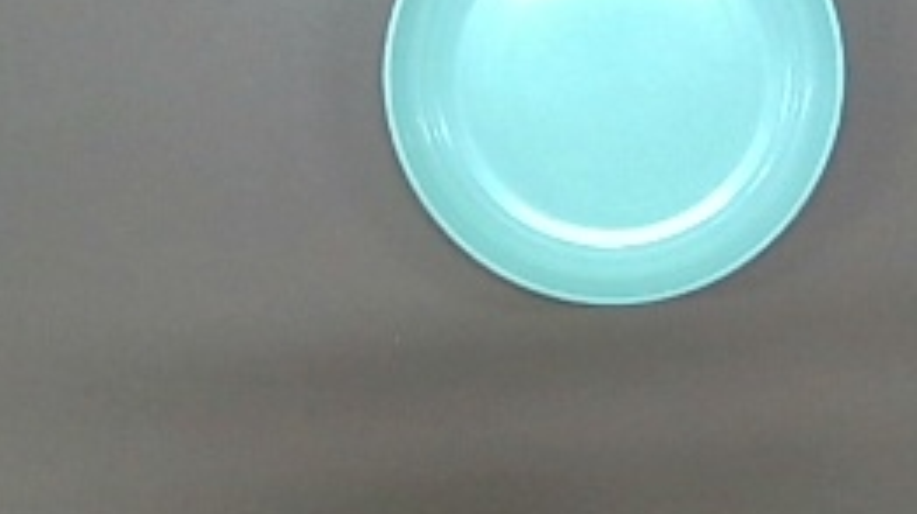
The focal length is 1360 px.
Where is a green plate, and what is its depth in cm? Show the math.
Pixel: (614, 47)
Edges: (386, 75), (841, 75)
Span in pixels = 841 - 386 = 455 px
True span ~ 19.6 cm
Distance from the camera = focal length * true span / span in pixels = 1360 * 19.6 / 455 = 58.6 cm
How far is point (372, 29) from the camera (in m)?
0.604
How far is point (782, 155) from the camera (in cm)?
59.7
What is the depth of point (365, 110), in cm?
60.7
